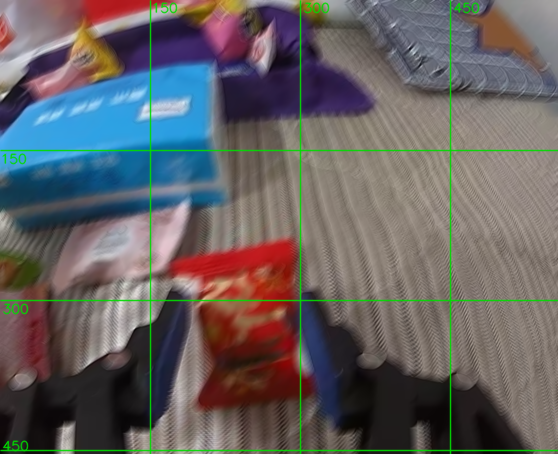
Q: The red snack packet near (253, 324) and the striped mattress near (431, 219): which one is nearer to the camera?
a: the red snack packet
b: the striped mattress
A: a
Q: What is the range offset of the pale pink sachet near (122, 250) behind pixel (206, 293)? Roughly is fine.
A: 25 mm.
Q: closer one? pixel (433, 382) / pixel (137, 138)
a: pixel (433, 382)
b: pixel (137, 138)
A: a
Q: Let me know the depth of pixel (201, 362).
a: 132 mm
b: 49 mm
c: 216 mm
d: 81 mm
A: a
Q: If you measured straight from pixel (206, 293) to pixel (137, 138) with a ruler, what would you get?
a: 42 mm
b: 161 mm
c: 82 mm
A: c
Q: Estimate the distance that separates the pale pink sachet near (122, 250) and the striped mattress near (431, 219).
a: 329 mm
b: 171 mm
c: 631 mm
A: b
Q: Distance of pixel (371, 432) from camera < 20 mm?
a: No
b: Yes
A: a
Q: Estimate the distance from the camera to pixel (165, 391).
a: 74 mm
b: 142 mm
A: a
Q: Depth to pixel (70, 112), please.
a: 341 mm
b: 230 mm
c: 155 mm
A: c
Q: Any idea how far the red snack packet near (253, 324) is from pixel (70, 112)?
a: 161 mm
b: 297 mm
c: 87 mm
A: a
